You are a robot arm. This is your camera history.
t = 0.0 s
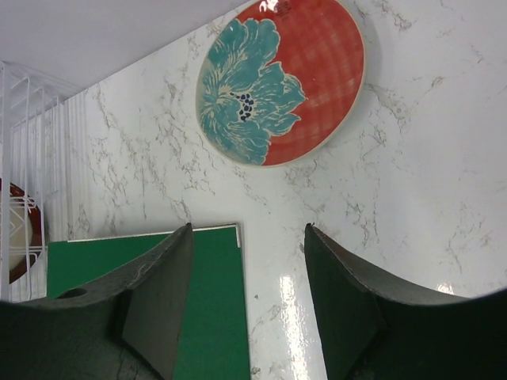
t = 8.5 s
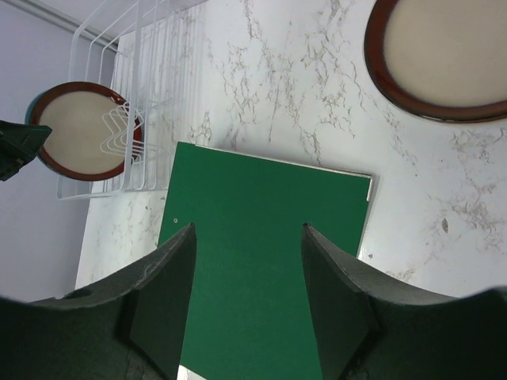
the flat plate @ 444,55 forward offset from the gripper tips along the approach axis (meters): 0.20
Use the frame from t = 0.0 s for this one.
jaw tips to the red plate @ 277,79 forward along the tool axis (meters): 0.26
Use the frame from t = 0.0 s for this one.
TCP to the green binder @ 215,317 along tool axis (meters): 0.04
